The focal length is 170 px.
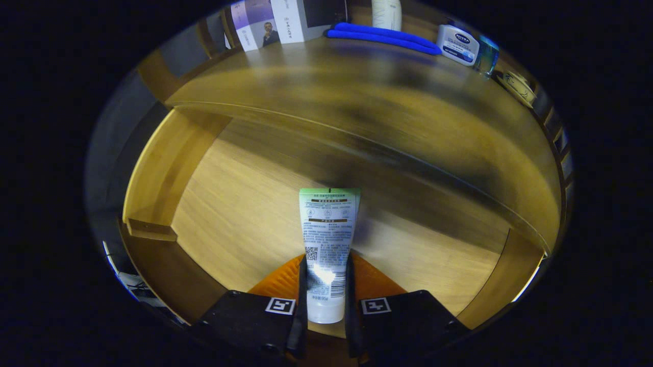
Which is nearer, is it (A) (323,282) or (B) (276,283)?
(B) (276,283)

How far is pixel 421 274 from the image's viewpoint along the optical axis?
0.14 meters

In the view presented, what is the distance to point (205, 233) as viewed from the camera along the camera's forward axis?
6.71 inches

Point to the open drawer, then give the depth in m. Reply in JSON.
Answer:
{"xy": [239, 214], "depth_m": 0.177}

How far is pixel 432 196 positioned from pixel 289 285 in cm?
18.0

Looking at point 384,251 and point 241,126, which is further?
point 241,126

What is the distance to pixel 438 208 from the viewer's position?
0.17m

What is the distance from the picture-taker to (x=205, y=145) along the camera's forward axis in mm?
192

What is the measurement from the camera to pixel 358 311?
5.6cm

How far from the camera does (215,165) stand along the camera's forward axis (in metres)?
0.20

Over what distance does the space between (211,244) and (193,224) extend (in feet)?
0.16

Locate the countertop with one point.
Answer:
(368, 96)

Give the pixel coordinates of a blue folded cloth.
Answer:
[381,38]

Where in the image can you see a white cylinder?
(385, 13)

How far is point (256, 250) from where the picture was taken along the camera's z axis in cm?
16.4

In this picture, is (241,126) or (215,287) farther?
(241,126)

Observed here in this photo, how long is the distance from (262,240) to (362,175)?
141mm

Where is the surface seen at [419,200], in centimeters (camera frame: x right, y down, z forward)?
(10.0, 1.3, 17.1)

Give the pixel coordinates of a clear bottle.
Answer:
(486,56)

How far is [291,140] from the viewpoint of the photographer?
201 millimetres

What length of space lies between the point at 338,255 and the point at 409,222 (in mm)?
95

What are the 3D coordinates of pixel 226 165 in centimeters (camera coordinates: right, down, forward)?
(-14.5, -3.9, 19.6)
